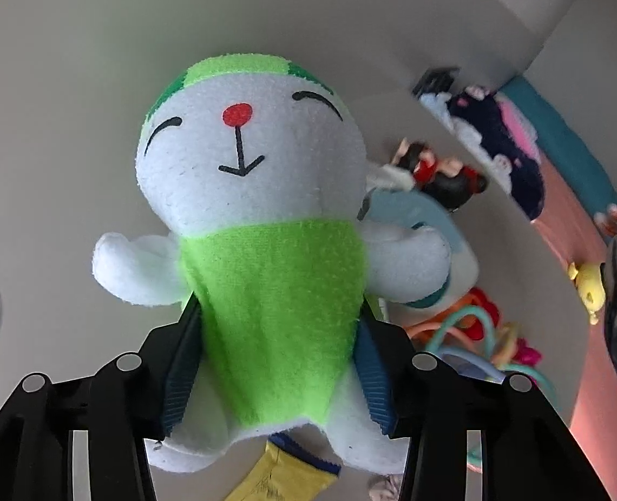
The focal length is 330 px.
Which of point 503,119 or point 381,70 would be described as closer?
point 381,70

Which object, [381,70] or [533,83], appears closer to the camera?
[381,70]

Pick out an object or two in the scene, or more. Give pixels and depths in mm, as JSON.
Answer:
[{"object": "bench", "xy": [23, 106], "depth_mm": 112}, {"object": "plush", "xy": [271, 258], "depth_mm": 107}]

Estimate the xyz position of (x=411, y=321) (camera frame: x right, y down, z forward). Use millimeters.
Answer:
(77, 53, 240)

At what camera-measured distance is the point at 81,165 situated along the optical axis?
0.175 m

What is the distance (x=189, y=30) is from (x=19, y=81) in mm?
103

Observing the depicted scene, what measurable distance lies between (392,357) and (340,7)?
26.8cm

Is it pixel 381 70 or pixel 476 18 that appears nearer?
pixel 381 70

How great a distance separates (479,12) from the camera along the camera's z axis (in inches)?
16.10

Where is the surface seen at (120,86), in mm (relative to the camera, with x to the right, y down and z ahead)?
(-108, -94, 154)

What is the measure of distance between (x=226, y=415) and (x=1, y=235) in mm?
194

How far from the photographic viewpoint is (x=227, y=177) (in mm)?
108

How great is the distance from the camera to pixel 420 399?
7.6 cm

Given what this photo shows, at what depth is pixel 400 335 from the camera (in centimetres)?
9.7

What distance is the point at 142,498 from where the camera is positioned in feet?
0.135

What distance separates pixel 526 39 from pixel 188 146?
1478 millimetres

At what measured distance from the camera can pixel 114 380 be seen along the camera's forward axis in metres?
0.068

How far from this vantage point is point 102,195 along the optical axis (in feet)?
0.674
